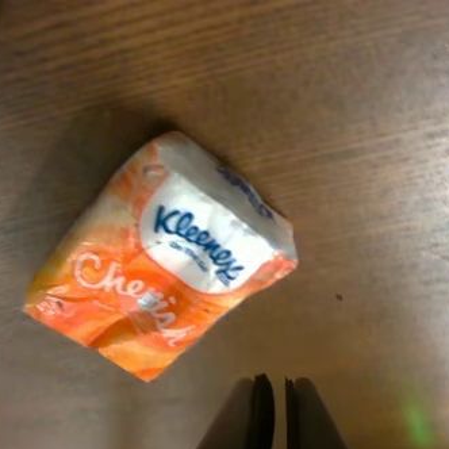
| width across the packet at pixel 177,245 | 0.049 m |
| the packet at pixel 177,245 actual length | 0.072 m |
